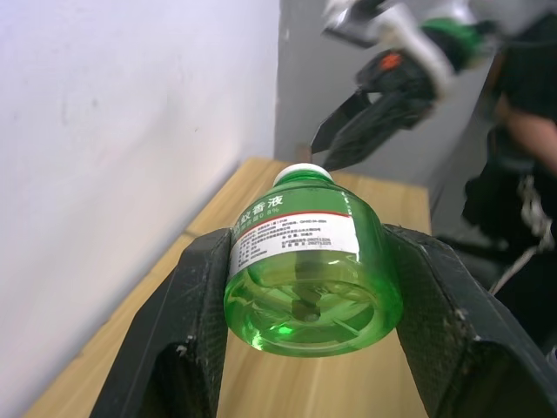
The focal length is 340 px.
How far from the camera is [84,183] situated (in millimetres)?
283

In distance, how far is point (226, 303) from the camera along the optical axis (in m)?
0.08

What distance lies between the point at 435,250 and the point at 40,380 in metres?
0.34

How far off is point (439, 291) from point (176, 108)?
37.9 centimetres

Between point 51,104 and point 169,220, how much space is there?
200mm

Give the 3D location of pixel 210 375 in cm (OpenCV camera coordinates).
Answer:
(-1.3, 3.2, 6.4)

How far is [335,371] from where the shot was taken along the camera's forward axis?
0.28 metres

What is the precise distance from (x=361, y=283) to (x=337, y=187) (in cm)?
2.8

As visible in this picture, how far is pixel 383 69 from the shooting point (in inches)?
8.98

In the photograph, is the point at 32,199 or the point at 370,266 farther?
the point at 32,199

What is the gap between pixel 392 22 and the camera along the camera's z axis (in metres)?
0.22

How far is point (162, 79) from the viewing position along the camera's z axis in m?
0.36

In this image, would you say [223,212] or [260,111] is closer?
[223,212]

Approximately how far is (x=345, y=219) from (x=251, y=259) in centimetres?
2.3

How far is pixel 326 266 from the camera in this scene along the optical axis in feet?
0.23

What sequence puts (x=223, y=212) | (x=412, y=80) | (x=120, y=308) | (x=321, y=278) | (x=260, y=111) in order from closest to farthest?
(x=321, y=278) < (x=412, y=80) < (x=120, y=308) < (x=223, y=212) < (x=260, y=111)

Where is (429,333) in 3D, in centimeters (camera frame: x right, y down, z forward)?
(3.0, 2.5, 6.7)

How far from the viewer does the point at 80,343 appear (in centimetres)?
31.2

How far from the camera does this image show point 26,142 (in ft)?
0.75

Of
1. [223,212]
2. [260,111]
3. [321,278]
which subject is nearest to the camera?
[321,278]

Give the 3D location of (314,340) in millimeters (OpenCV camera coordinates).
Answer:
(9, 34, 88)

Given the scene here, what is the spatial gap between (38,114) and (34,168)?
0.123 feet

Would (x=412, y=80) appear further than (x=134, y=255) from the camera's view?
No
